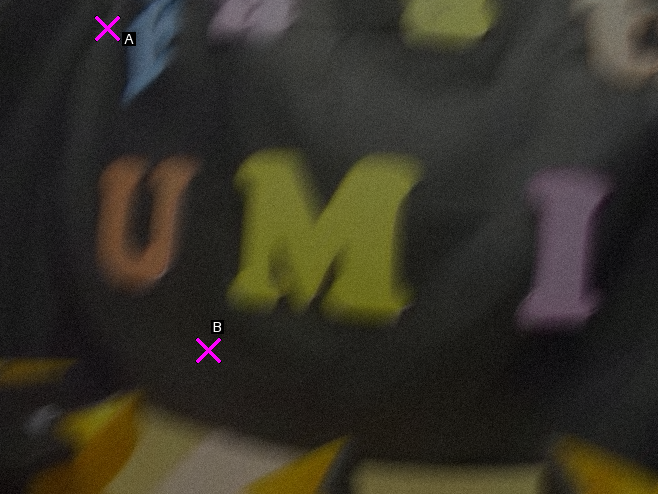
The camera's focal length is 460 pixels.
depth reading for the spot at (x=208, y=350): 99.6 centimeters.
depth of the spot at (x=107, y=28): 116.0 centimeters.
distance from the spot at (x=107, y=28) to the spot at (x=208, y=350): 114.7 centimeters.
